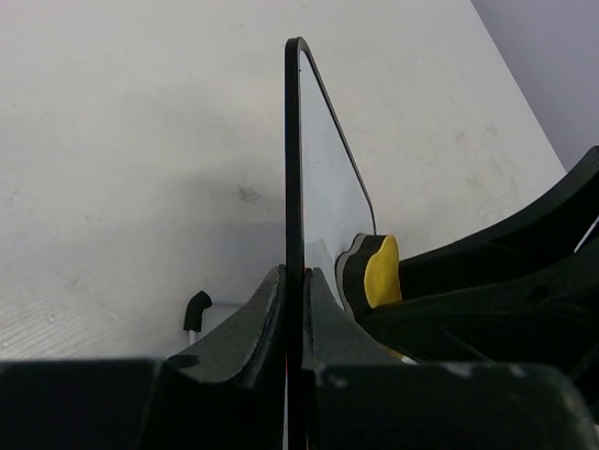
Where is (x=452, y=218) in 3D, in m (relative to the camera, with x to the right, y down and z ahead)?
(0.172, -0.007, 0.479)

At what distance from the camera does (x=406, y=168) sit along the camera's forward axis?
1.508ft

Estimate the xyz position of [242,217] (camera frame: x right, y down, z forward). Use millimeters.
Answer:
(-42, -6, 323)

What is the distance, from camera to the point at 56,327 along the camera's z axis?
0.764ft

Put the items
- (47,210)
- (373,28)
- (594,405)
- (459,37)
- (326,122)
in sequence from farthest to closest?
(459,37) → (373,28) → (47,210) → (326,122) → (594,405)

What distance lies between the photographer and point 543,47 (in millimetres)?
726

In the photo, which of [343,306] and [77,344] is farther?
[77,344]

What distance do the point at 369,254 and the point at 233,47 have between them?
263 mm

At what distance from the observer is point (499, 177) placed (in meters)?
0.575

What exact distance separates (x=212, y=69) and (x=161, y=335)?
0.706 feet

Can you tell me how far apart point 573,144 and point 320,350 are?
0.833 metres

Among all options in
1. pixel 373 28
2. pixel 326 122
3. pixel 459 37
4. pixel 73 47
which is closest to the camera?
pixel 326 122

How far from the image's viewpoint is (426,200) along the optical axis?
0.463 m

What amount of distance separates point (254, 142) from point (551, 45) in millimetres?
637

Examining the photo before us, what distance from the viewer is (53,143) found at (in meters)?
0.265

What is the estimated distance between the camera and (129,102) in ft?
0.995

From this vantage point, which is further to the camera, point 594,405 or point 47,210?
point 47,210

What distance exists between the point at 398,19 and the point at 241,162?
1.188 ft

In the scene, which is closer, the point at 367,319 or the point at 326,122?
the point at 367,319

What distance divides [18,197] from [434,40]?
0.557 metres

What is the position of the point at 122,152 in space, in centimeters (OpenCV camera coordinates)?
(-11.6, -4.8, 28.8)

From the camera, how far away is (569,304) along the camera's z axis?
0.470 feet

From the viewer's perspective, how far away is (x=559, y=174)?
2.303 ft
